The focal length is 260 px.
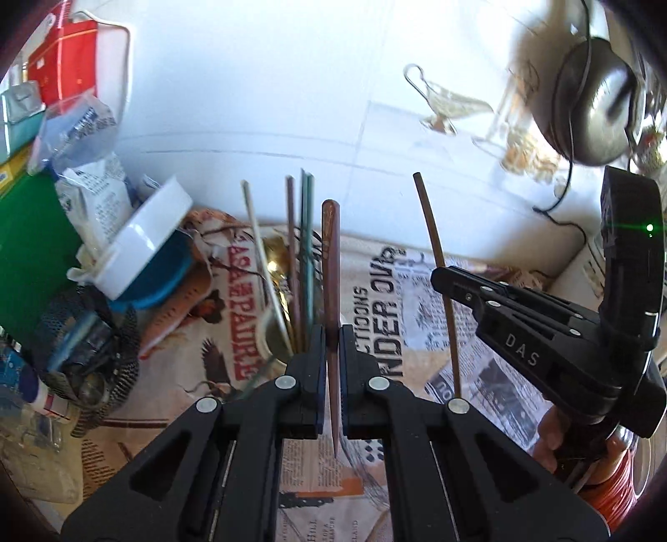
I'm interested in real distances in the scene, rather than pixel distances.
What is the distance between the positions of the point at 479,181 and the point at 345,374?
37.1 centimetres

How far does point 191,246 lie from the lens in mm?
313

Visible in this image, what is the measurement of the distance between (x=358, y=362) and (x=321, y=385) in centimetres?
1.8

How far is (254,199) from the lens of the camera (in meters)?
0.370

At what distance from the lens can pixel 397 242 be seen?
429mm

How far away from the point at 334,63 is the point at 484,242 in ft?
1.278

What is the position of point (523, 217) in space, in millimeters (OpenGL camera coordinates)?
(348, 95, -370)

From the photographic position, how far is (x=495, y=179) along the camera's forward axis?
32.5cm

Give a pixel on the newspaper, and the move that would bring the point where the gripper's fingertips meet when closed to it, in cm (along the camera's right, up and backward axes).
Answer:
(375, 309), offset (6.4, -2.8, -25.9)

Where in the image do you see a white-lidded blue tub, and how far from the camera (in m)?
(146, 250), 0.217 m

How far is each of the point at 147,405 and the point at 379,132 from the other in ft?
1.497

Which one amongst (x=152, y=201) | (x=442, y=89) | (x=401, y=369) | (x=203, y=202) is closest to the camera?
(x=152, y=201)

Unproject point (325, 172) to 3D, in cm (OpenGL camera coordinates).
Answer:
(-1.2, 13.4, -33.9)

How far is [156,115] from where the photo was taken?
0.251 m

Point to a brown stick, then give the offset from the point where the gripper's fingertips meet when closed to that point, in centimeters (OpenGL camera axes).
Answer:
(292, 250), offset (-4.0, 5.2, -11.5)

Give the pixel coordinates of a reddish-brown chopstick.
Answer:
(330, 267)

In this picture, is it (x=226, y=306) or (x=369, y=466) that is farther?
(x=226, y=306)

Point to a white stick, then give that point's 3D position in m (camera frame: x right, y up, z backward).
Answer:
(261,250), at (-0.067, 0.017, -0.230)

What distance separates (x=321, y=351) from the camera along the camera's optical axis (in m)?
0.099

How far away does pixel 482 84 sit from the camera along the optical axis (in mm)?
222

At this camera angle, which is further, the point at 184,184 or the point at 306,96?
the point at 184,184

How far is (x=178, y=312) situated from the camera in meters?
0.290
